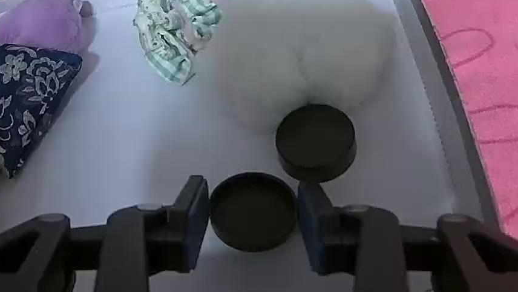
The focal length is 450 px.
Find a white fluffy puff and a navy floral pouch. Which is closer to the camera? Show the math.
White fluffy puff: at (292, 42), depth: about 19.2 cm
Navy floral pouch: at (3, 89), depth: about 22.8 cm
Compare the depths: 19.2 < 22.8
Answer: white fluffy puff
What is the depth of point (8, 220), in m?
0.198
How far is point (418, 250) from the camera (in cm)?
8.3
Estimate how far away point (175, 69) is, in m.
0.238
